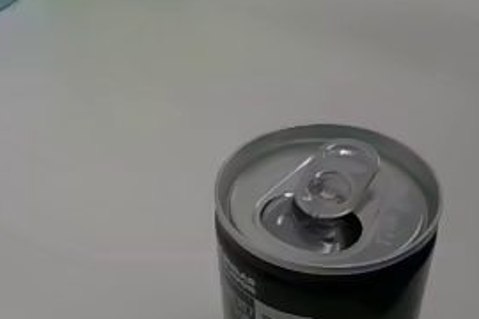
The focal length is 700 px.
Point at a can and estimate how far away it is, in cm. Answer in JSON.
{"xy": [325, 266], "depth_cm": 14.5}
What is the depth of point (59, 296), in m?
0.27
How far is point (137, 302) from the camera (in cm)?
27.1
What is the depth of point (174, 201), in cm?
31.7
